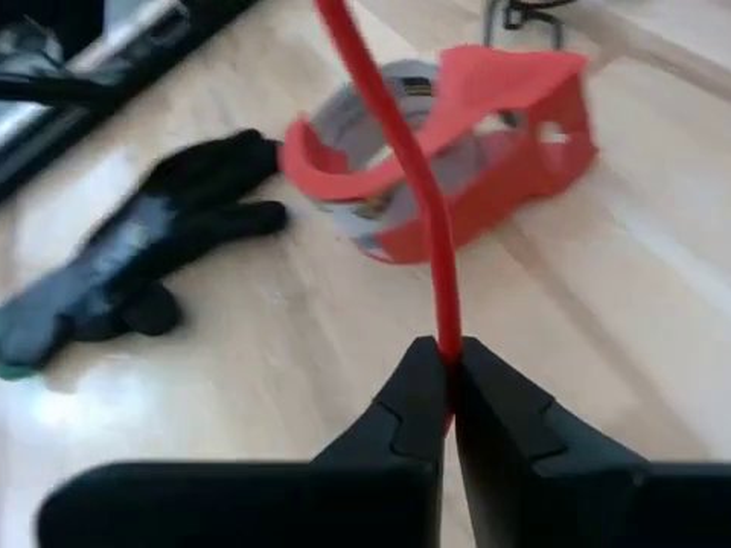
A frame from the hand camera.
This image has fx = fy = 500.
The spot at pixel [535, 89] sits 0.179 m from the camera.
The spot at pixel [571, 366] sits 0.185 m from the camera.
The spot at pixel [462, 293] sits 0.222 m from the camera.
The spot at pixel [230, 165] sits 0.320 m from the camera.
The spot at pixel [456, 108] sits 0.192 m from the camera.
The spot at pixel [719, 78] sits 0.210 m from the camera.
